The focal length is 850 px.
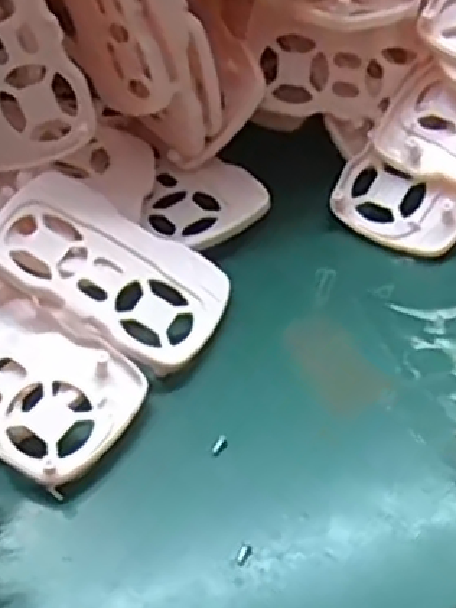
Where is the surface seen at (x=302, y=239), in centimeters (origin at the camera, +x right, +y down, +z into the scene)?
(3.0, -2.6, 35.3)

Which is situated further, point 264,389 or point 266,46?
point 266,46

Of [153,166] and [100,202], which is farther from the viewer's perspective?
[153,166]

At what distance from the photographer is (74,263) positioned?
0.312 m

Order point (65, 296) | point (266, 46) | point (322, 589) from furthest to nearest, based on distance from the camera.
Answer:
point (266, 46)
point (65, 296)
point (322, 589)

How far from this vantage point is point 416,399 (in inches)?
11.76

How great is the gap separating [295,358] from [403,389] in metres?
0.039

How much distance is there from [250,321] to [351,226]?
67mm

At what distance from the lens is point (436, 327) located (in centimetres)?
32.1

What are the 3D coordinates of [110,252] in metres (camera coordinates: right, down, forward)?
(-0.044, -0.019, 0.319)

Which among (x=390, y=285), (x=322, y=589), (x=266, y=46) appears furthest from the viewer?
(x=266, y=46)

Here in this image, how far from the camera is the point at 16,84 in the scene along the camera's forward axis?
0.316 meters

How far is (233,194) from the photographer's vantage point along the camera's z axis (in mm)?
359

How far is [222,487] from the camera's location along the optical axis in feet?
0.904

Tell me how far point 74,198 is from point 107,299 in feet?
0.147

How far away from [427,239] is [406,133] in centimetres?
4.9

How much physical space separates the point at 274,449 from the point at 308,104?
15.9cm

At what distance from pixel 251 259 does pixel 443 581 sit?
14.4 centimetres

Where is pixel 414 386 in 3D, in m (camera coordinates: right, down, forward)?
(0.066, 0.029, 0.303)

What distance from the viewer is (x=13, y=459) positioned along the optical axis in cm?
27.5

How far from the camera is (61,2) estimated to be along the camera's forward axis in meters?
0.345

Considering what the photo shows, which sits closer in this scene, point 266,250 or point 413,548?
point 413,548

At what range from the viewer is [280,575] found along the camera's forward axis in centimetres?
25.4
